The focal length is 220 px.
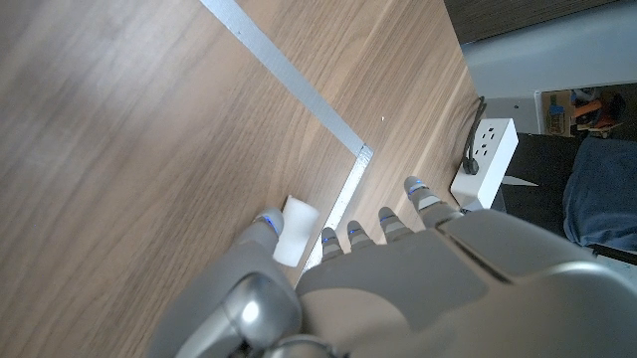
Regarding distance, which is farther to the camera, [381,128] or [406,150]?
[406,150]

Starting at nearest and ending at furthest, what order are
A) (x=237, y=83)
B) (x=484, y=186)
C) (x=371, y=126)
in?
1. (x=237, y=83)
2. (x=371, y=126)
3. (x=484, y=186)

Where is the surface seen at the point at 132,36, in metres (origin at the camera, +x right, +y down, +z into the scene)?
(-0.114, -0.087, 0.135)

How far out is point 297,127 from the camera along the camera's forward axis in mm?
206

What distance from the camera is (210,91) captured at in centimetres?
16.3

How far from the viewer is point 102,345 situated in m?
0.157

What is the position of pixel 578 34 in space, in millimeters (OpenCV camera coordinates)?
(944, -522, 805)

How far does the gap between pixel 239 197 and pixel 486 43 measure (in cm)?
137.1

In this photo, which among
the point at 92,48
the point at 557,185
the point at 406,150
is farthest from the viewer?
the point at 557,185

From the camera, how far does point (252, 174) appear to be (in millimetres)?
192

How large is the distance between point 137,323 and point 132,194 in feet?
0.303

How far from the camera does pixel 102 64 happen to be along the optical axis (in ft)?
0.428

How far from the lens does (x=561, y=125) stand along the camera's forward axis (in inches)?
40.55

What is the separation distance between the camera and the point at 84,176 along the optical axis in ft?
0.445

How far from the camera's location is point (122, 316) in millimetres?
161

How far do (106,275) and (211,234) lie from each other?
6.8 cm

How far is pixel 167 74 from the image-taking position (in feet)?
0.484

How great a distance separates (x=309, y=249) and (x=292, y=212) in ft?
0.189

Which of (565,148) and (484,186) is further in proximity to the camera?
(565,148)

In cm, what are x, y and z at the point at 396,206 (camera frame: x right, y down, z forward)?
(10.8, 2.1, 30.8)

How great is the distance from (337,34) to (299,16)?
0.136ft

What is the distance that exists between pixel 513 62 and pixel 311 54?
1.238 metres

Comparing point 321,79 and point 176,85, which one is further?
point 321,79
